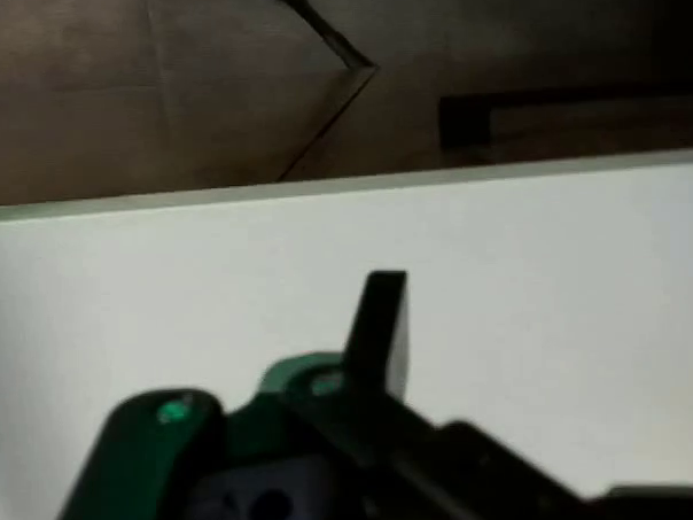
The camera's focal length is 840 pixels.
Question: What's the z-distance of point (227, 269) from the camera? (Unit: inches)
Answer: Measured from the camera, point (227, 269) is 18.9 inches away.

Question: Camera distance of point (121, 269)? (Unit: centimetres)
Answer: The camera is separated from point (121, 269) by 48.8 centimetres.

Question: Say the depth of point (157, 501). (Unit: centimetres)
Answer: Looking through the camera, point (157, 501) is about 9.8 centimetres away.

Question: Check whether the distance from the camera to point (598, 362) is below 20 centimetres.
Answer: no

